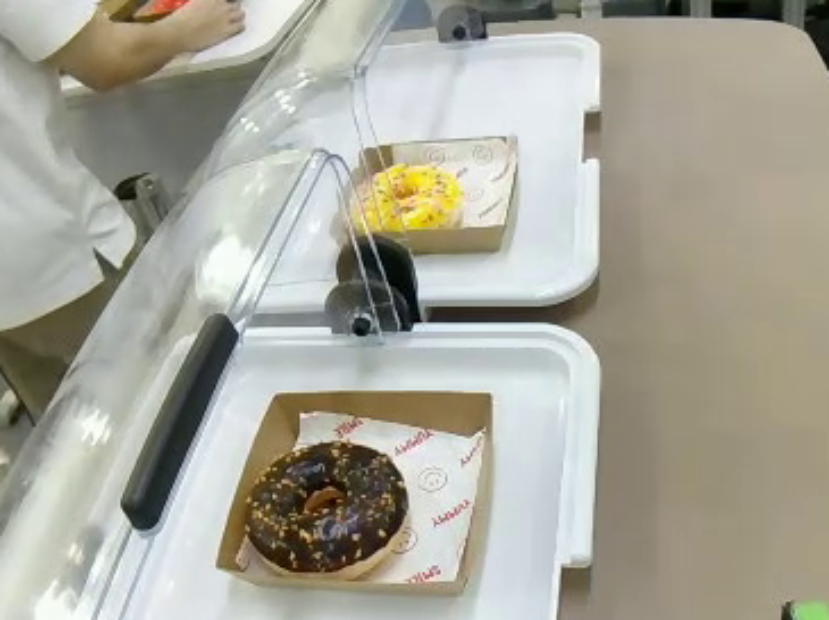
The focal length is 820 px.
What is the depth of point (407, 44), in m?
0.895
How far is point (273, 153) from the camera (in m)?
0.436
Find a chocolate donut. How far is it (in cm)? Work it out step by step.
Location: (328, 505)
Opposite edges: (248, 510), (407, 510)
Size in pixels = 407 - 248 = 159 px
Real size ~ 8.9 cm
Distance = focal length * real size / size in pixels = 820 * 8.9 / 159 = 45.9 cm
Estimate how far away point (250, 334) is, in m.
0.579
